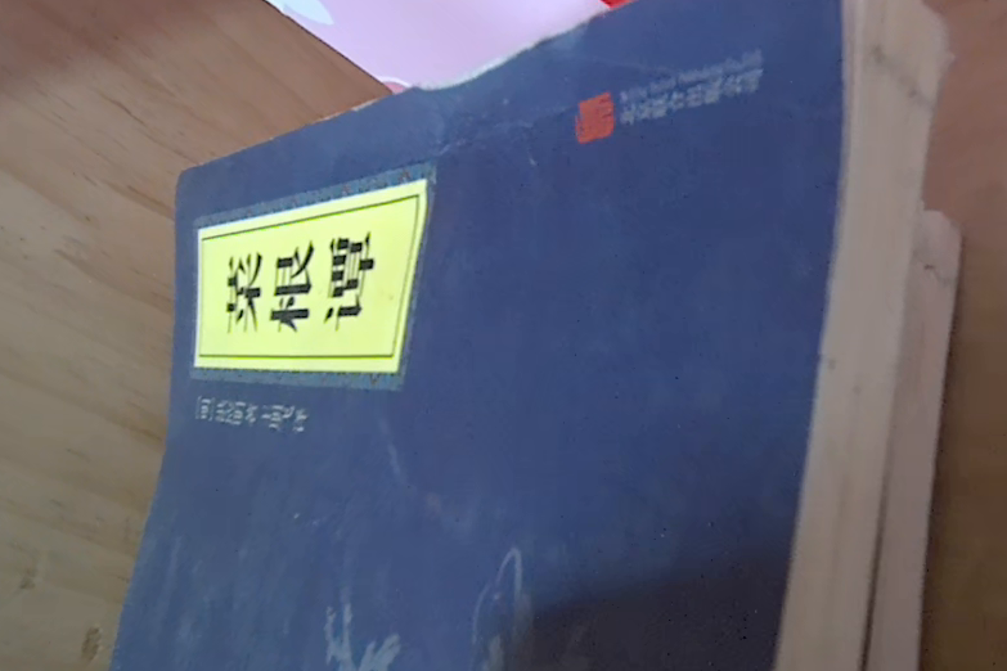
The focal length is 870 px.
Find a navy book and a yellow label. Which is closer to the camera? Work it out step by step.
Navy book: pixel (540, 298), depth ≈ 11.0 cm
Yellow label: pixel (300, 277), depth ≈ 16.2 cm
Compare the depths: 11.0 < 16.2
Closer: navy book
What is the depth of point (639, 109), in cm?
10.4
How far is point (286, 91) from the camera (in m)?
0.268
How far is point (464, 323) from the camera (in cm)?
12.2
